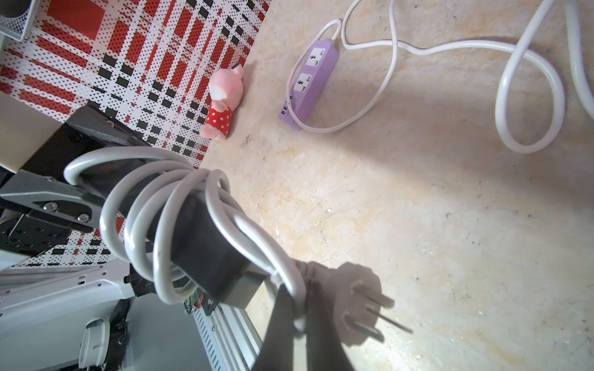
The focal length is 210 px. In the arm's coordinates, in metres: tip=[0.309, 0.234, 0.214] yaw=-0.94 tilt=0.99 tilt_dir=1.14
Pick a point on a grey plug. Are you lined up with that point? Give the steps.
Grey plug: at (354, 289)
Where the gripper would land, going straight down: (402, 280)
Offset right in the image ~ 0.026 m, after correcting for the viewing angle (in raw pixels, the point is left of the landing spot)
Offset up in the image ~ 0.006 m, after correcting for the viewing angle (in raw pixels, the point is below the landing spot)
Image right, in the arm's axes = (cos(yaw), sin(yaw)) = (cos(-0.94), sin(-0.94)) = (0.590, -0.808)
Image up, in the arm's axes = (-sin(yaw), cos(yaw)) = (0.808, 0.590)
Move = offset right * image right + offset up * image up = 0.026 * (0.590, -0.808) + 0.006 * (0.808, 0.590) = (0.020, -0.017) m
New position = tip + move = (0.309, 0.234) + (0.020, -0.017) = (0.329, 0.217) m
Distance to move = sqrt(0.020**2 + (-0.017)**2) = 0.026 m
Lined up (within 0.02 m)? 0.026 >= 0.02, so no
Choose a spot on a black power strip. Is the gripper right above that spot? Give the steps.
Black power strip: at (206, 237)
Where the gripper would land, going straight down: (402, 280)
Offset right in the image ~ -0.038 m
Offset up in the image ~ 0.026 m
Image right, in the arm's axes = (cos(yaw), sin(yaw)) = (cos(-0.94), sin(-0.94)) = (0.590, -0.808)
Image up, in the arm's axes = (-sin(yaw), cos(yaw)) = (0.808, 0.590)
Move = offset right * image right + offset up * image up = -0.038 * (0.590, -0.808) + 0.026 * (0.808, 0.590) = (-0.001, 0.046) m
New position = tip + move = (0.309, 0.234) + (-0.001, 0.046) = (0.308, 0.280) m
Distance to move = sqrt((-0.001)**2 + 0.046**2) = 0.046 m
Lined up (within 0.02 m)? 0.046 >= 0.02, so no
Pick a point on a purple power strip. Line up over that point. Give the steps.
Purple power strip: at (308, 80)
Where the gripper would land, going straight down: (402, 280)
Offset right in the image ~ -0.109 m
Offset up in the image ~ 0.322 m
Image right, in the arm's axes = (cos(yaw), sin(yaw)) = (cos(-0.94), sin(-0.94)) = (0.590, -0.808)
Image up, in the arm's axes = (-sin(yaw), cos(yaw)) = (0.808, 0.590)
Move = offset right * image right + offset up * image up = -0.109 * (0.590, -0.808) + 0.322 * (0.808, 0.590) = (0.196, 0.278) m
New position = tip + move = (0.309, 0.234) + (0.196, 0.278) = (0.505, 0.512) m
Distance to move = sqrt(0.196**2 + 0.278**2) = 0.340 m
Lined up before the move (within 0.02 m)? 0.340 >= 0.02, so no
